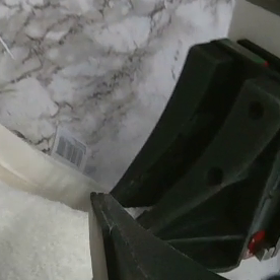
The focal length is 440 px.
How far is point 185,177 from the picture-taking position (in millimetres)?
204

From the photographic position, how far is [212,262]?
0.753 feet

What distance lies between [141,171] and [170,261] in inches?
5.06

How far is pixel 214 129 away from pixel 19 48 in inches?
5.10

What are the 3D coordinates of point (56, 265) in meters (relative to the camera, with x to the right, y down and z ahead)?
(-0.036, 0.054, 0.185)

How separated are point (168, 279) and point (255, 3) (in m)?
0.154

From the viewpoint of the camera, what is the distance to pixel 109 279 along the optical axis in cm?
10.2

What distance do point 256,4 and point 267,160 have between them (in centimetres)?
6.7

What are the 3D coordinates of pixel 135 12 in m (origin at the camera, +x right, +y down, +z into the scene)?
(-0.005, -0.104, 0.368)

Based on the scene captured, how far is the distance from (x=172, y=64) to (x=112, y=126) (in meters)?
0.105

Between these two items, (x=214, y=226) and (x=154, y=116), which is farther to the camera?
(x=154, y=116)

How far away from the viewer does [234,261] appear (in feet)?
0.760

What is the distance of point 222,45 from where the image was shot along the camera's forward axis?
21.5cm

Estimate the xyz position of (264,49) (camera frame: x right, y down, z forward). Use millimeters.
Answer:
(54, -41, 211)

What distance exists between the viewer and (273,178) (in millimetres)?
205

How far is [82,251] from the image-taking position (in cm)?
19.7

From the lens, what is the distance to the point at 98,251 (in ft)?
0.392

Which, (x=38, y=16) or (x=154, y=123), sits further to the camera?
(x=154, y=123)

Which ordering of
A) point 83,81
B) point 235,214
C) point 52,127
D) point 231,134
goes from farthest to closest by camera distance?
1. point 83,81
2. point 52,127
3. point 235,214
4. point 231,134

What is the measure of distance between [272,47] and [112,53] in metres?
0.154

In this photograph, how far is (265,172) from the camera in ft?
0.658

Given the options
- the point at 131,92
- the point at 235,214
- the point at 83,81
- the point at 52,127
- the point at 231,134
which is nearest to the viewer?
the point at 231,134

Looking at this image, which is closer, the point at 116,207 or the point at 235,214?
the point at 116,207
